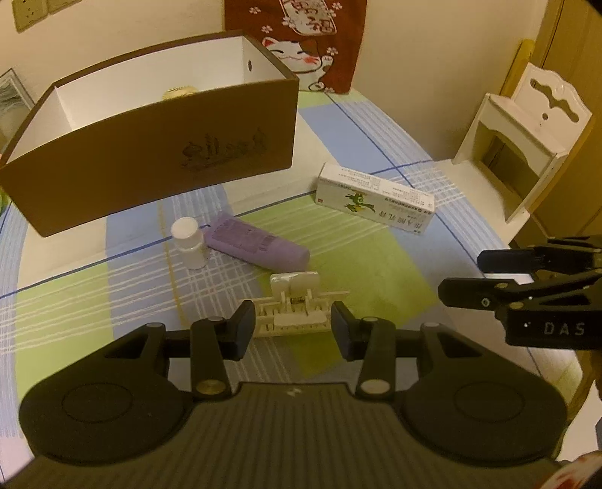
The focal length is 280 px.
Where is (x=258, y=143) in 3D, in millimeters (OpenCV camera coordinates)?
(-38, -102, 288)

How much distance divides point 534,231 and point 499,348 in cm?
126.8

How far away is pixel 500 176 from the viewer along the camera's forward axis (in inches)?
50.90

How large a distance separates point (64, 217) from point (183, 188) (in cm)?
15.4

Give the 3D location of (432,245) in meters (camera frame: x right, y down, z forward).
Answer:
(0.153, 0.007, 0.285)

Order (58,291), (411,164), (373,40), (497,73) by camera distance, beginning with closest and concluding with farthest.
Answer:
1. (58,291)
2. (411,164)
3. (373,40)
4. (497,73)

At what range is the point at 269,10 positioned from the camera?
0.339 m

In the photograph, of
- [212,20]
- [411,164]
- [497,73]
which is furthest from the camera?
[497,73]

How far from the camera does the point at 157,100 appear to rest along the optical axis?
404 mm

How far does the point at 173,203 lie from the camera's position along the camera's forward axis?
0.965 feet

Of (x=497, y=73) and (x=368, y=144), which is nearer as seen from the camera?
(x=368, y=144)

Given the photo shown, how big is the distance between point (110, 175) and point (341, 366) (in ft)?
0.930

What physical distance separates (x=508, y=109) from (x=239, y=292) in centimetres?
97.3

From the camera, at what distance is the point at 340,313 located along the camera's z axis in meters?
0.120

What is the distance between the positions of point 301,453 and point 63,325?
285mm

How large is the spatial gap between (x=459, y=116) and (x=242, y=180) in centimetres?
122.4

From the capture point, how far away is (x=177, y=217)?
284 millimetres

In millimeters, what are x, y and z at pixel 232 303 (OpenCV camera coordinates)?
(-53, 56, 235)

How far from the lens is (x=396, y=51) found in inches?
27.19

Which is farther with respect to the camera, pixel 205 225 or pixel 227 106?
pixel 205 225

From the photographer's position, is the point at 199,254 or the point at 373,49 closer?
the point at 199,254

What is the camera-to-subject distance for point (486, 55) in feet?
2.596

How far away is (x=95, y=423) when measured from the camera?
3.9 cm
